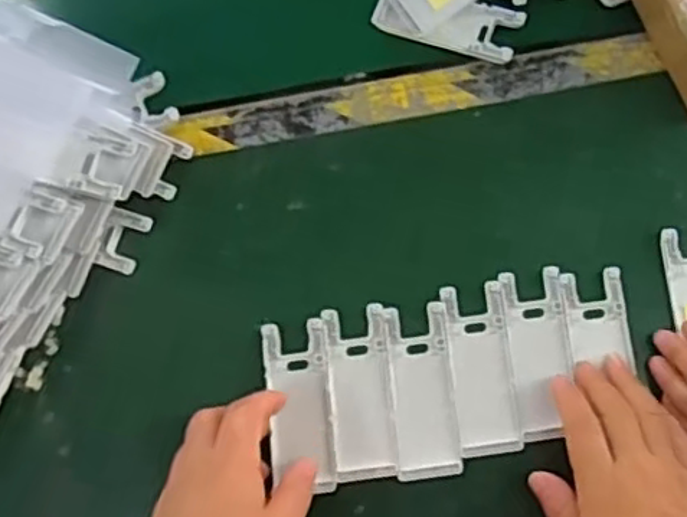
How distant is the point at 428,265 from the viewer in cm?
53.8

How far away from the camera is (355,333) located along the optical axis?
53.9 cm

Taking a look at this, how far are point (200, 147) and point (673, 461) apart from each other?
373mm

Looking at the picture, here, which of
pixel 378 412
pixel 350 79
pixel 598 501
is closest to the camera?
pixel 598 501

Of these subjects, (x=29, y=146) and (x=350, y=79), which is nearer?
(x=29, y=146)

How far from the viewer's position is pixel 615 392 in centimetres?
47.4

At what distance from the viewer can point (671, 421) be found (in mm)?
461

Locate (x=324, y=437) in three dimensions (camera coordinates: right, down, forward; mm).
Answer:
(-10, 111, 529)

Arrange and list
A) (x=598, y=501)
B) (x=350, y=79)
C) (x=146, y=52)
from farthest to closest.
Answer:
1. (x=146, y=52)
2. (x=350, y=79)
3. (x=598, y=501)

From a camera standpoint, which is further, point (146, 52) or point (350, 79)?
point (146, 52)

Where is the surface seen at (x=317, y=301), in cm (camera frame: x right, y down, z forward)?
(-1.5, 2.8, 54.6)

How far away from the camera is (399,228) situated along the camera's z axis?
21.58 inches

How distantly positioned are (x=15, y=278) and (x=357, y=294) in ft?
0.665

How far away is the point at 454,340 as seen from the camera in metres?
0.527

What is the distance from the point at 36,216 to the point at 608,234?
0.361m

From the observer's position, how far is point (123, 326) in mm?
574

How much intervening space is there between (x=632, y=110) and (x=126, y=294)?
367 millimetres

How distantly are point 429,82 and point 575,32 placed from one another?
113mm

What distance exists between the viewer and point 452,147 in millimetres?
557

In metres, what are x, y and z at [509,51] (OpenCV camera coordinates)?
(0.117, -0.147, 0.559)

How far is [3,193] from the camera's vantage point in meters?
0.532

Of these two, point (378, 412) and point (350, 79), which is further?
point (350, 79)

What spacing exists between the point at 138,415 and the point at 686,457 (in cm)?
33.9
